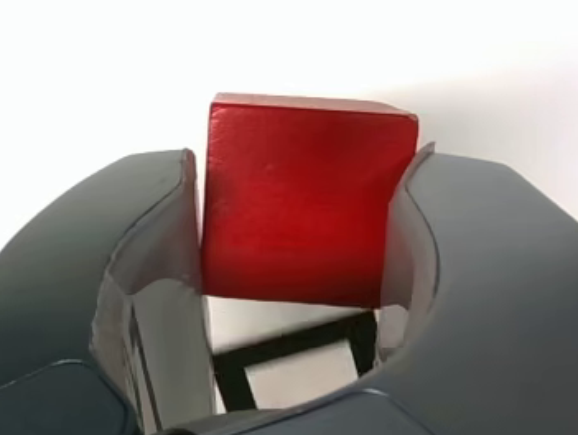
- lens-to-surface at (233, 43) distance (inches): 13
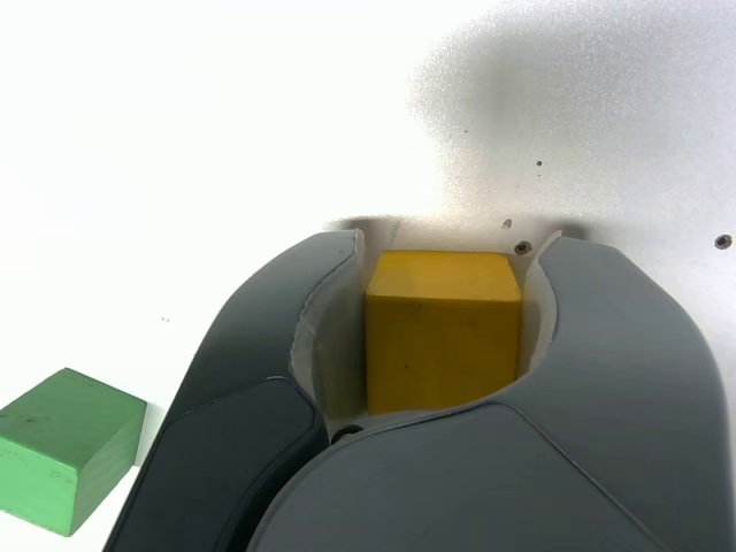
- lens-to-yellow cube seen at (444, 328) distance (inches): 4
